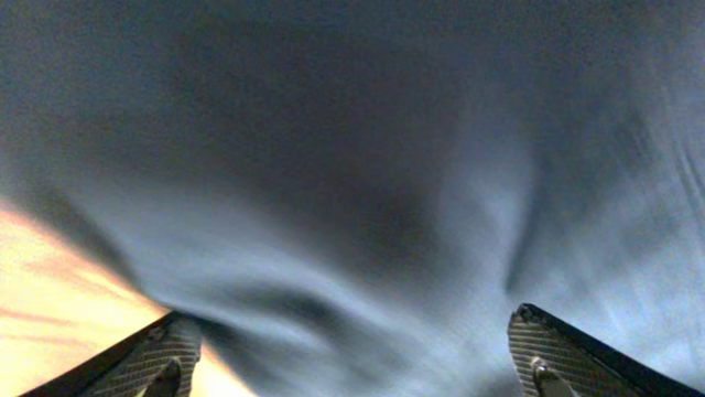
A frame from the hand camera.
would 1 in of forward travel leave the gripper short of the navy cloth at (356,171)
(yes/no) Yes
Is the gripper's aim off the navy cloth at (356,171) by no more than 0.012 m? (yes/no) No
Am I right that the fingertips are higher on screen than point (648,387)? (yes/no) Yes
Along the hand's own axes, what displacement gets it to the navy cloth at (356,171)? 0.1 in right / 1.1 in up / 1.5 in forward
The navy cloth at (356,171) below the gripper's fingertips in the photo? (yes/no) No
